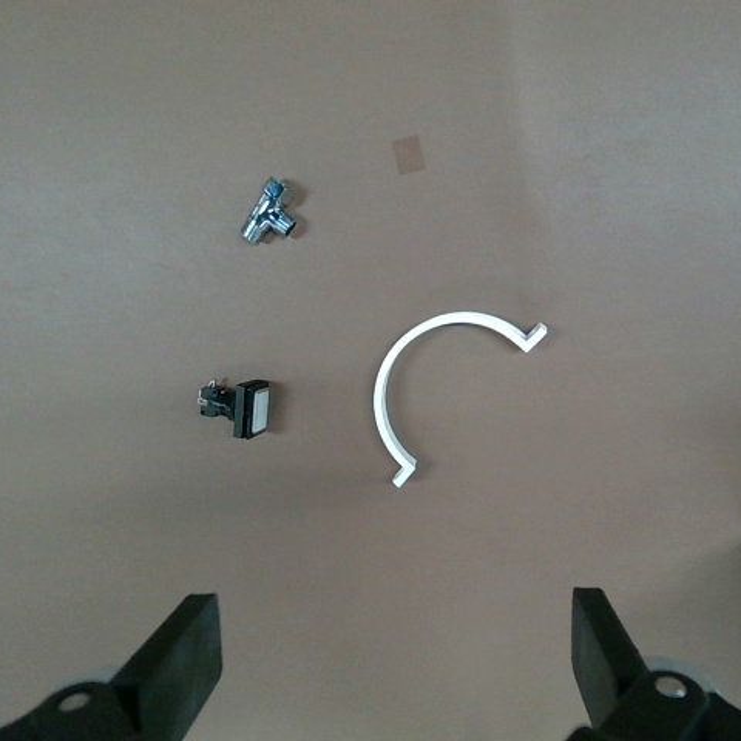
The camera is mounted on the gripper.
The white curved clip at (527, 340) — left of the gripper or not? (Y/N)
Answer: N
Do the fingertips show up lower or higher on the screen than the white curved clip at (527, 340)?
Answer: lower
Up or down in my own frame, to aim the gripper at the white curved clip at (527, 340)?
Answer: up
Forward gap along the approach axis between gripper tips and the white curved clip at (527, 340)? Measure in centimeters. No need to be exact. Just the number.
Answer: 37
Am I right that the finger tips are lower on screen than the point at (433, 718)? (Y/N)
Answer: N
